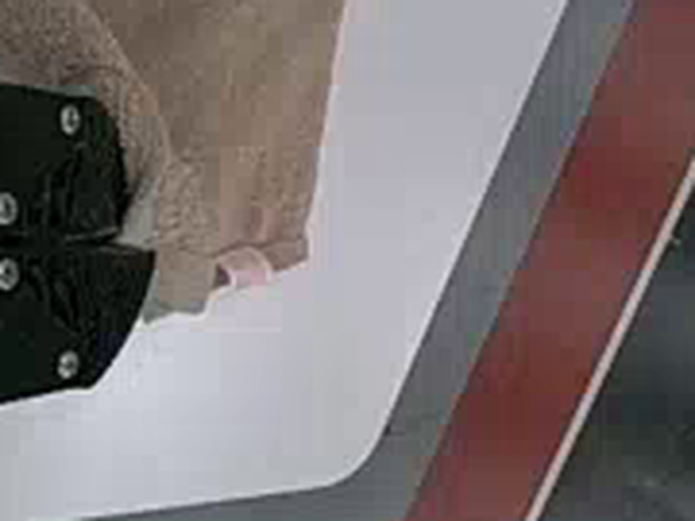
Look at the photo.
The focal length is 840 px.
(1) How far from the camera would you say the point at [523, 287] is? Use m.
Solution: About 2.35 m.
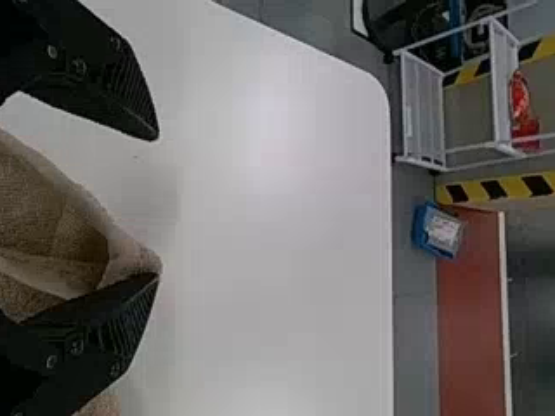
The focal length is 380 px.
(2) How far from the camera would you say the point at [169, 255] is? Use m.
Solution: About 0.28 m.
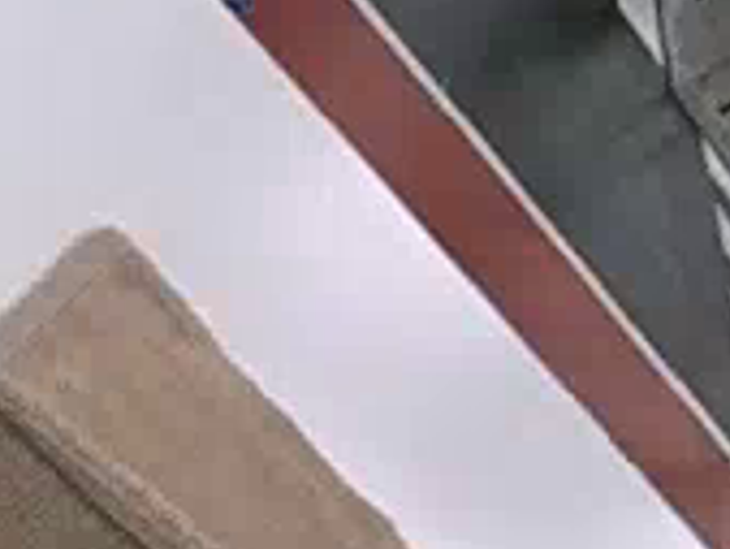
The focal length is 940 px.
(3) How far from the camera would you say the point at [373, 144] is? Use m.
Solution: About 2.65 m.
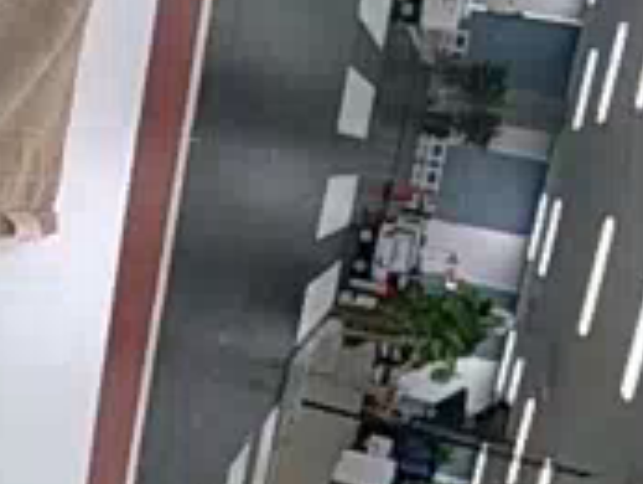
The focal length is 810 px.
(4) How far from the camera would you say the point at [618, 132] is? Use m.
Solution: About 9.28 m.
